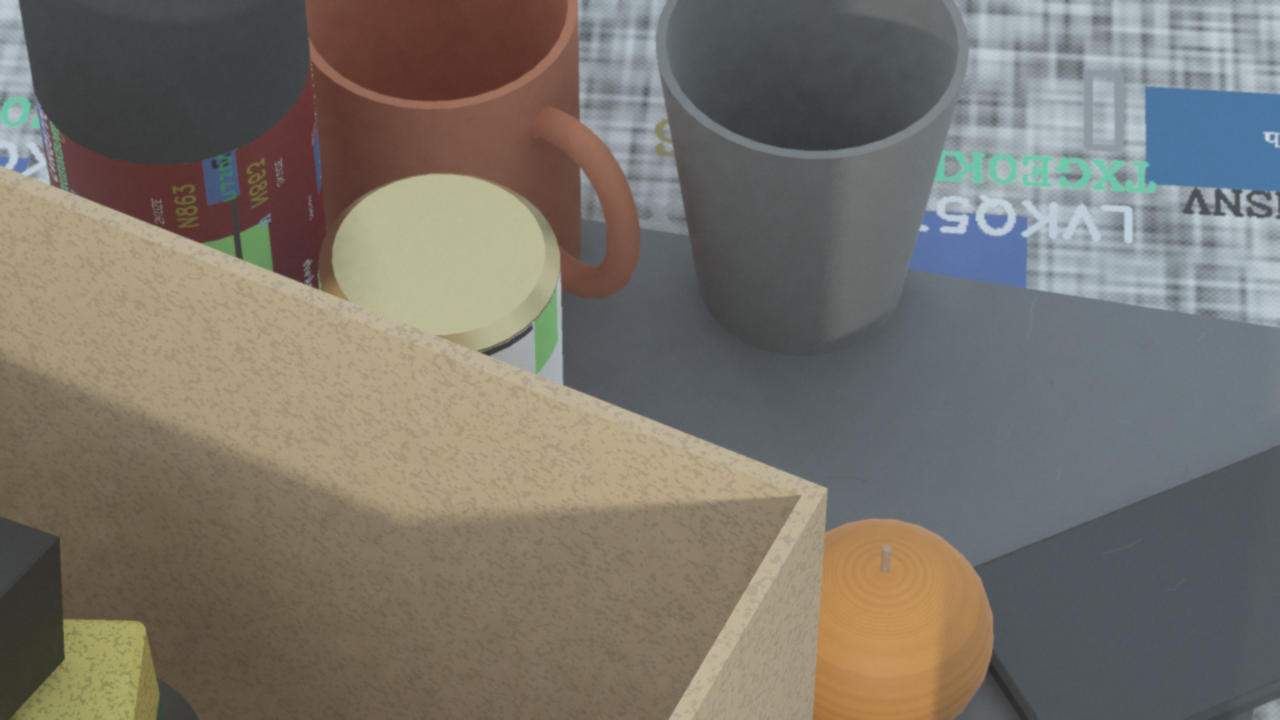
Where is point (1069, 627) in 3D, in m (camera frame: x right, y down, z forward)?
(0.124, 0.077, 1.108)

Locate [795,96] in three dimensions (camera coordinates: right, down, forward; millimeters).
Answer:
(48, -81, 1190)

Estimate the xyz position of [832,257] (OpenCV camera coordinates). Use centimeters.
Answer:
(5.7, -3.0, 113.7)

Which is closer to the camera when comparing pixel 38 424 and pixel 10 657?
pixel 10 657

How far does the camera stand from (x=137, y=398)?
97.5 centimetres

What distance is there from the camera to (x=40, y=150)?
1.237 metres

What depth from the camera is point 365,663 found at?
40.06 inches

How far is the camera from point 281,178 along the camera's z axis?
105.7cm

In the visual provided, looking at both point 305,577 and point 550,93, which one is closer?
point 305,577

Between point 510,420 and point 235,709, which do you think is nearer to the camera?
point 510,420

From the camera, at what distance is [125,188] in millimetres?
1040

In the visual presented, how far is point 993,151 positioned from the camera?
1.237 meters

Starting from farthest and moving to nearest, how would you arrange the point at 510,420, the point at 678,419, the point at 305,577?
the point at 678,419 > the point at 305,577 > the point at 510,420

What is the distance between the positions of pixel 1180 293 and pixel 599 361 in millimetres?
183

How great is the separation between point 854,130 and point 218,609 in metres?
0.277

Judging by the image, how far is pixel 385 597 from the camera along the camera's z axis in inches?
38.92

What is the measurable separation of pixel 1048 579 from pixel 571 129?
0.625 feet

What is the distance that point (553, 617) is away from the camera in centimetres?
95.8

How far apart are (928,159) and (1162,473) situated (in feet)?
0.399

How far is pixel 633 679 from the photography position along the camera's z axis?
962 mm

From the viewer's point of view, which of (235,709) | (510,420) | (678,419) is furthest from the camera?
(678,419)

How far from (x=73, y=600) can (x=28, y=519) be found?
0.033 metres

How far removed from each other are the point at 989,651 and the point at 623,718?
13.9cm
